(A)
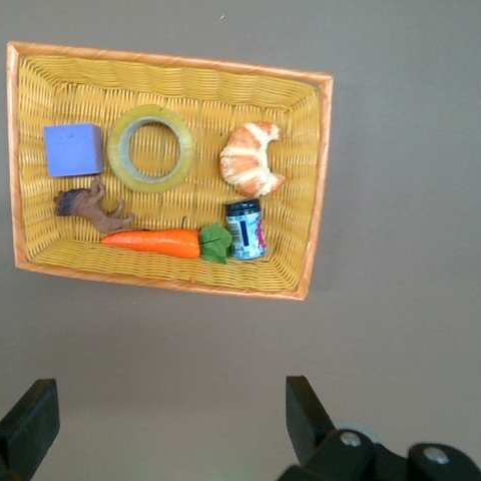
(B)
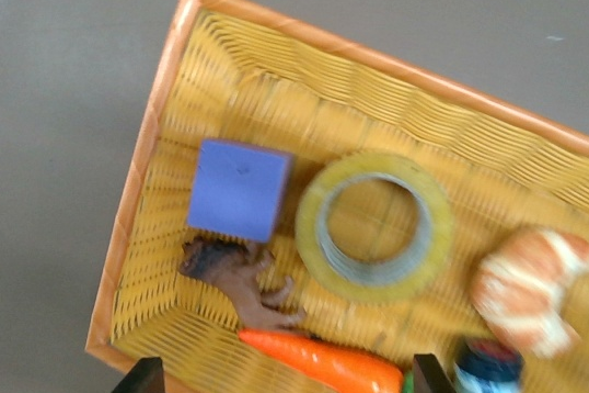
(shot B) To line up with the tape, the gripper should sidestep right.
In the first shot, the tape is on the left.
